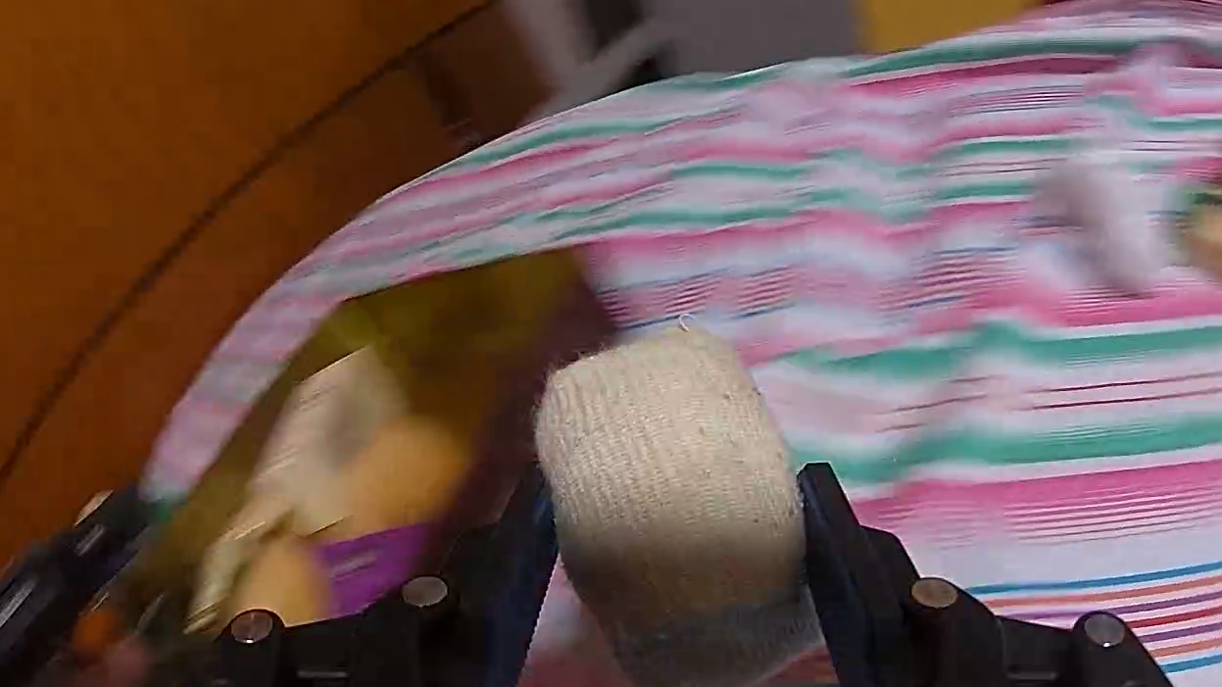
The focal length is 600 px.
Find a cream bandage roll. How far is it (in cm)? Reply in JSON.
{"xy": [671, 484], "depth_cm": 9.8}
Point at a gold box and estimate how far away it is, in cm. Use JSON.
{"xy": [416, 337], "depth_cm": 42.9}
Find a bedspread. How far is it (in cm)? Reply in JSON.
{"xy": [1083, 465], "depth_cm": 16.3}
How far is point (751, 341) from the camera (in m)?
0.271
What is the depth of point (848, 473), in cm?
21.0
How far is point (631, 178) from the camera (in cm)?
46.9
